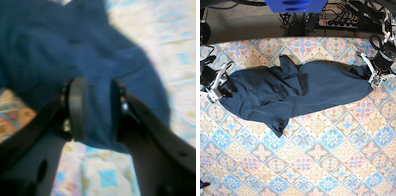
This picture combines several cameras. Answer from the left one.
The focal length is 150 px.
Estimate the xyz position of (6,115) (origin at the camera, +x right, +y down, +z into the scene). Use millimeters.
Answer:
(-158, 30, 254)

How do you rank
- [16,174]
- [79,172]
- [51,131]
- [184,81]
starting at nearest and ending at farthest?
1. [16,174]
2. [51,131]
3. [79,172]
4. [184,81]

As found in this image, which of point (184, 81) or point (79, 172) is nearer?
point (79, 172)

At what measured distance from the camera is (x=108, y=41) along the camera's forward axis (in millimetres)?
291

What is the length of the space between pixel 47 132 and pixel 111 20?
0.299 meters

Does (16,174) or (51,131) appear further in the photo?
(51,131)

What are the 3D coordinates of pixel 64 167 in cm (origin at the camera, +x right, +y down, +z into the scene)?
(-5.5, 11.4, 24.2)

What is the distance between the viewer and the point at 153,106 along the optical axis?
0.883 feet

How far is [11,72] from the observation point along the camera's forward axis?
10.31 inches

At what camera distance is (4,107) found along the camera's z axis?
257 millimetres

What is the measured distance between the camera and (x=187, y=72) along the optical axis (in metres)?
0.291

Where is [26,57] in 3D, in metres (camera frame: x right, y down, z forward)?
(-0.127, -0.073, 0.264)

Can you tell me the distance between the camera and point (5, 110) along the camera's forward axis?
0.256 m

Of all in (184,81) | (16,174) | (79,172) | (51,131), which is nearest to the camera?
(16,174)

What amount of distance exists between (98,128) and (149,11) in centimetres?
27.0

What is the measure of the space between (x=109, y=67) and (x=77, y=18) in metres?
0.122

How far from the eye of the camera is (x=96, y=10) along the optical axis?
30.3 centimetres

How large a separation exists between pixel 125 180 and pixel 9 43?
315 millimetres

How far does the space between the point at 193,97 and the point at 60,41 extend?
0.891ft

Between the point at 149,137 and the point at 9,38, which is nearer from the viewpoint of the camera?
the point at 149,137

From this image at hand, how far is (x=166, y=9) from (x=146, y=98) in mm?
208

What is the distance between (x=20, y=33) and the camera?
0.273 m

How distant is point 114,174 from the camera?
0.245 m
